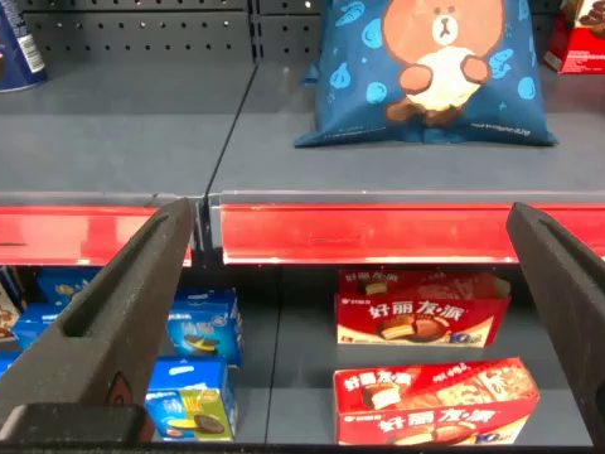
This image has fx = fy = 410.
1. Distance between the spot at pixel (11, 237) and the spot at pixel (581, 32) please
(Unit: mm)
562 millimeters
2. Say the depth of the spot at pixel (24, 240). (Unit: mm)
297 millimeters
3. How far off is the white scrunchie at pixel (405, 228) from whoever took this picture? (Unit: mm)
I can't find the white scrunchie in this picture.
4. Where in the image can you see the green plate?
I don't see any green plate in this image.
